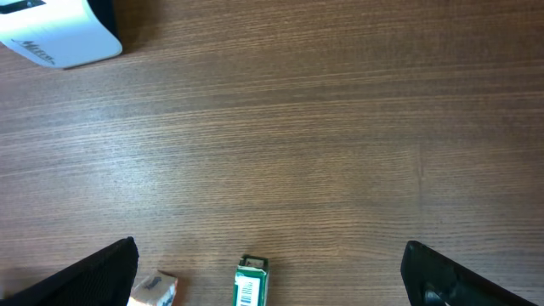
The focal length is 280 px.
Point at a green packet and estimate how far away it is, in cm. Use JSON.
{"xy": [252, 270], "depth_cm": 22.9}
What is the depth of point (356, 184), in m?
0.253
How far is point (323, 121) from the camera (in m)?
0.257
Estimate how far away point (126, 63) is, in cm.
27.7
